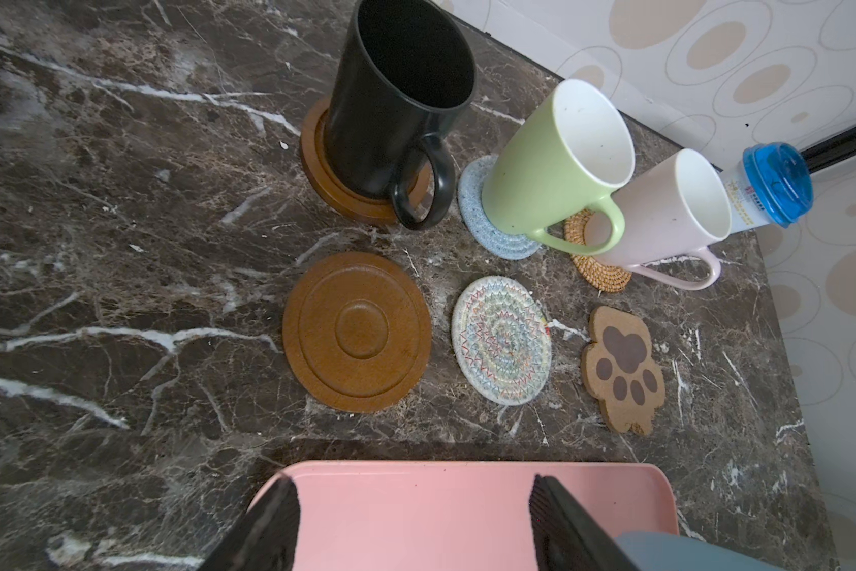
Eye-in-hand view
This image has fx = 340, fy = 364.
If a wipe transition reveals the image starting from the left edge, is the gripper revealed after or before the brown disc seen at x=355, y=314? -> After
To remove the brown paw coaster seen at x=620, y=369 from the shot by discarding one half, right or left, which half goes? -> Right
